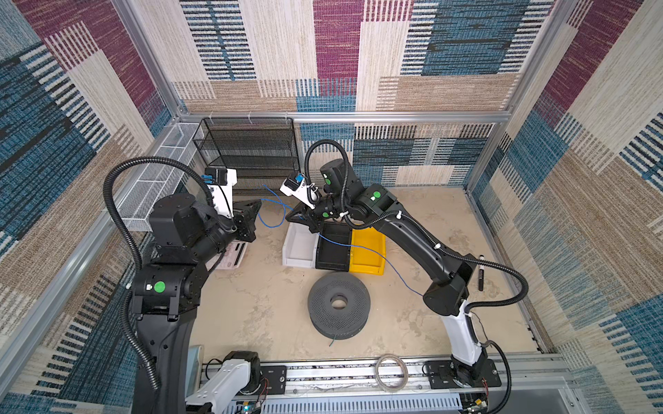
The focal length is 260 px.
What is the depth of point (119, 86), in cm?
70.5
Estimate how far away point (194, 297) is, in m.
0.396
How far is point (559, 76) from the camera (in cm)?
77.5
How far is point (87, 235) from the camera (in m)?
0.589
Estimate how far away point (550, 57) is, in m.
0.814
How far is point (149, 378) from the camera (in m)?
0.344
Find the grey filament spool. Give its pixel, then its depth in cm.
(330, 322), 78.4 cm
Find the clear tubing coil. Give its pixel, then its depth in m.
(386, 388), 0.708 m
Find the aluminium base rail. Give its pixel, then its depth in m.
(385, 387), 0.712 m
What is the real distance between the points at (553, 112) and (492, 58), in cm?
25.7
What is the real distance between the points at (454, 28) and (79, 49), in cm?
97.0
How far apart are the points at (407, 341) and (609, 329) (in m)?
0.491
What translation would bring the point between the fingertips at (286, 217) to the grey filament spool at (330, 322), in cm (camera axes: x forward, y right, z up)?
8.6, 11.5, -31.4
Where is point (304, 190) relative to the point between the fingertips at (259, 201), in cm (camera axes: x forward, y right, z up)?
2.3, 9.8, 2.8
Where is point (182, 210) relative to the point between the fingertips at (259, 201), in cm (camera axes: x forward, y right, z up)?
-20.4, -5.4, -2.2
